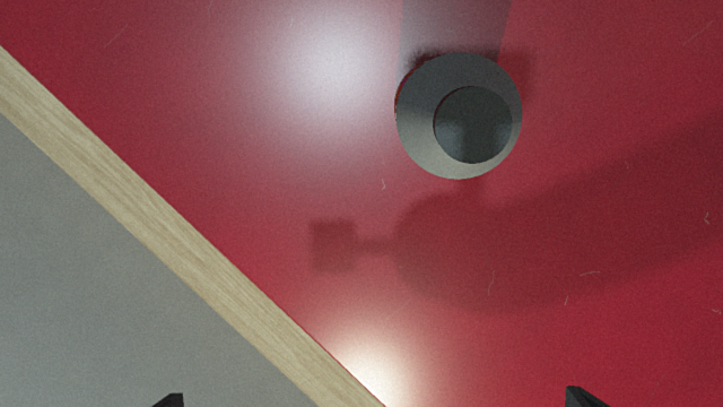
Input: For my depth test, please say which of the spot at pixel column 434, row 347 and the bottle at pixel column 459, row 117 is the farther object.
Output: The spot at pixel column 434, row 347
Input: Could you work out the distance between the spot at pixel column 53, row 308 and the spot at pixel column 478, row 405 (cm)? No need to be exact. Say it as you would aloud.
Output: Fifty-eight centimetres
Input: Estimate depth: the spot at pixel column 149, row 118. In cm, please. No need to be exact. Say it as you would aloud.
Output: Forty-two centimetres
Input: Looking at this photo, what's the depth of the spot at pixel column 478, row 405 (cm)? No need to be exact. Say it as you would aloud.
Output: Forty-five centimetres
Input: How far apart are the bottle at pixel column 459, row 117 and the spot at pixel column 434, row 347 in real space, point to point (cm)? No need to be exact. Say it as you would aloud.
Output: Twenty-four centimetres
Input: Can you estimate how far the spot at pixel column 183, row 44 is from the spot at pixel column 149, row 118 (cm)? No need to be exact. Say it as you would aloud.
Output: Five centimetres
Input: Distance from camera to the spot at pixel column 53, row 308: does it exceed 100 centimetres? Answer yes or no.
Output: No
